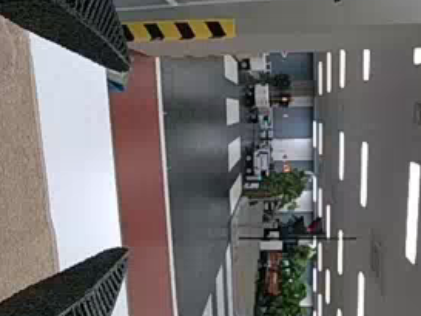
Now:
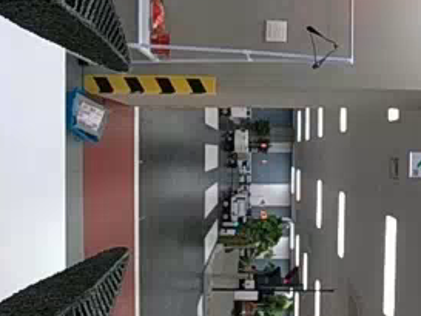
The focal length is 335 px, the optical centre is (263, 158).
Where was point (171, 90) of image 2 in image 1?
[191, 35]
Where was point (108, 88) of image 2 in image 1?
[129, 36]
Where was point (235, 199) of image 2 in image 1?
[257, 153]
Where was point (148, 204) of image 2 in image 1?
[175, 155]
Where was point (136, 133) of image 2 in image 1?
[159, 85]
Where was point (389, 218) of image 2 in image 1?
[412, 164]
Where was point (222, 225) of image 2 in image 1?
[246, 179]
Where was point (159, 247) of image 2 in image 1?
[187, 197]
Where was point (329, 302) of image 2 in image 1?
[351, 249]
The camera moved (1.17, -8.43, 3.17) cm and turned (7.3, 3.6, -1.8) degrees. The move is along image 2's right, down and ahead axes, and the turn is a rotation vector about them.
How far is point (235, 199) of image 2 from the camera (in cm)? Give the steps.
Match in image 1: (257, 153)
Lens distortion: small
Without the rotation = (257, 153) rotated by (-7.3, -3.6, 1.8) degrees = (235, 195)
Disparity in y = 195 - 199 = -4 px, too small to triangulate
Estimated depth ~ 979.5 cm
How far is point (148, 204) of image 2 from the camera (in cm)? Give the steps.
Match in image 1: (175, 155)
Lens distortion: small
Without the rotation = (175, 155) rotated by (-7.3, -3.6, 1.8) degrees = (151, 195)
Disparity in y = 195 - 204 = -9 px, too small to triangulate
Estimated depth ~ 334.3 cm
